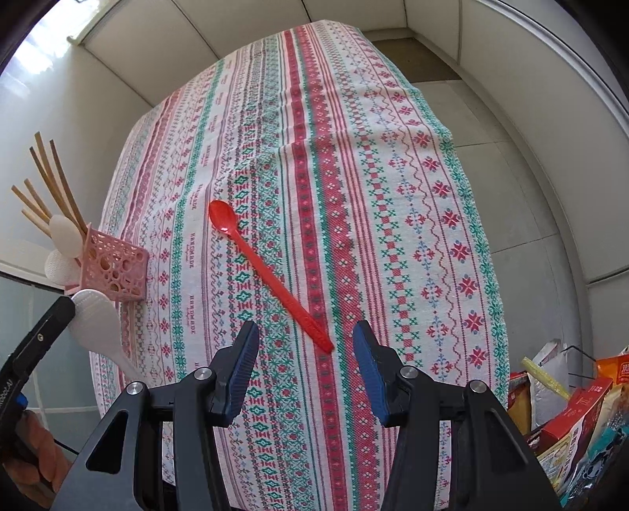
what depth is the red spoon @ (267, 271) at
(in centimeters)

About 20.8 cm.

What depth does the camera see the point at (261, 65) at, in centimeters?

About 31.6 cm.

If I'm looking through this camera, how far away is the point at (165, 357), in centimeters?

About 23.1 cm.

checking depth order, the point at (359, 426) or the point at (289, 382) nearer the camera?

The point at (359, 426).

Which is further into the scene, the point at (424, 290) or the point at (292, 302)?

The point at (292, 302).

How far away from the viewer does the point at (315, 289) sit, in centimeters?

About 19.7 cm.

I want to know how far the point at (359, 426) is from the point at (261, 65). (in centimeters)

About 52.7 cm.

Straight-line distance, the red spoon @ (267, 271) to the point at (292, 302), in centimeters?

About 3.5 cm.

